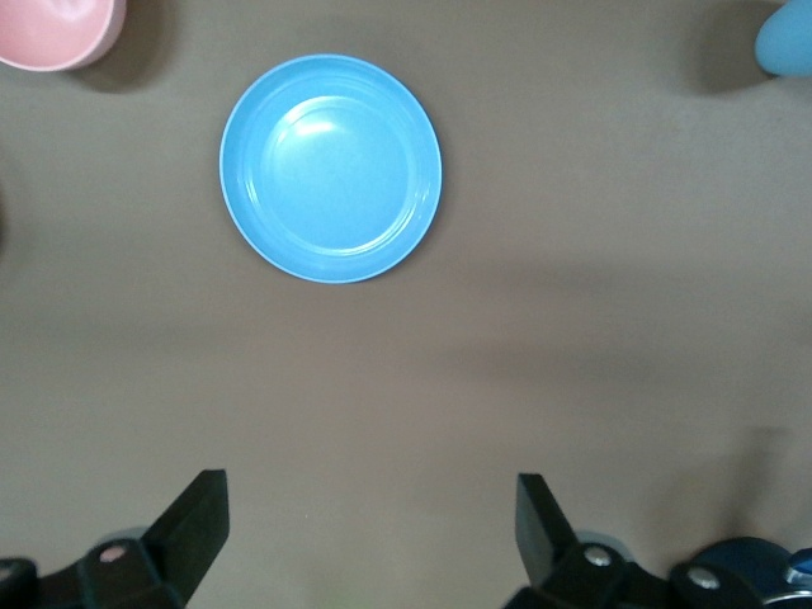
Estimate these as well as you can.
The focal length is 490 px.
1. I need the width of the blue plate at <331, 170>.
199 millimeters
